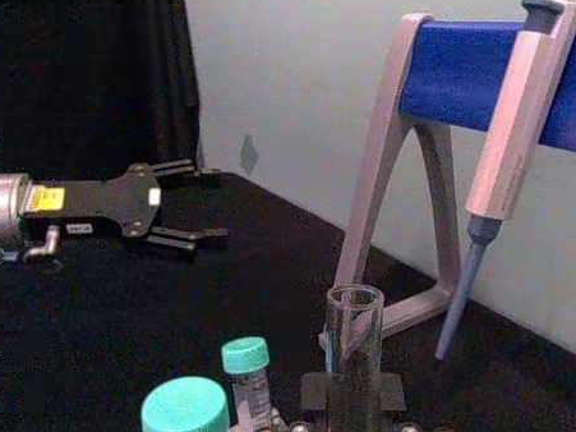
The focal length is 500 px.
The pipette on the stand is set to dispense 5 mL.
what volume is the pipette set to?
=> 5 mL
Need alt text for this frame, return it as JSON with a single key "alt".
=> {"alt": "Lab bench with a pipette on a stand, capped tubes, a clear glass tube and a robot gripper on a black surface"}
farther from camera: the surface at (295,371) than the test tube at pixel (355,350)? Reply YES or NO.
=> YES
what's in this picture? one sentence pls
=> A robot gripper reaches in from the left over a black surface, with a pipette hanging on a stand at the right and some tubes in the foreground.
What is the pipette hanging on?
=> The stand with the blue crossbar
